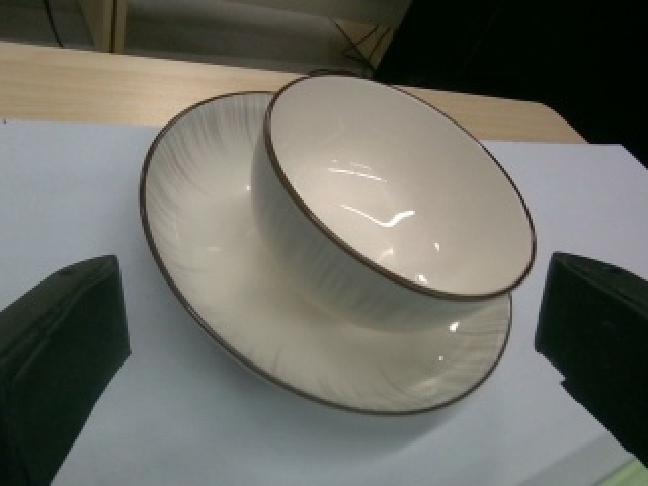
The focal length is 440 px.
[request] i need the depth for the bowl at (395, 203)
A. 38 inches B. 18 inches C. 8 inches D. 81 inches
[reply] C
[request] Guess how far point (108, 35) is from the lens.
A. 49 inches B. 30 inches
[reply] A
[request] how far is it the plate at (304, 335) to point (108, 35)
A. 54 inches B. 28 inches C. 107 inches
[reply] A
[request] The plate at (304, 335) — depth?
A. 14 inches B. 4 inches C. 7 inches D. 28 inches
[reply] C
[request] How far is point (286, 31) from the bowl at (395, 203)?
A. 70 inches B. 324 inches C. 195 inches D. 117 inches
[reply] A
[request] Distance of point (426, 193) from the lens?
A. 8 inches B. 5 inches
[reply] A
